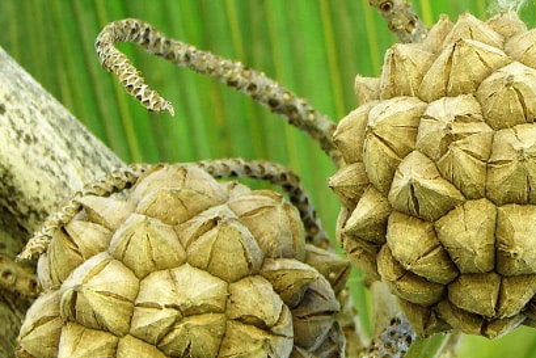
From the lens, point <100, 210> is about 30.1 cm away.
From where the picture was taken, the slender curved spike seen at <209, 68> is about 32.3 cm away.
Looking through the camera, point <165, 318> is about 28.3 cm away.
The estimated distance from the slender curved spike seen at <209, 68> to point <288, 285> is 5.0 cm.
Looking through the camera, point <288, 285> is about 30.0 cm away.
Looking through the camera, point <67, 222> is about 29.8 cm away.
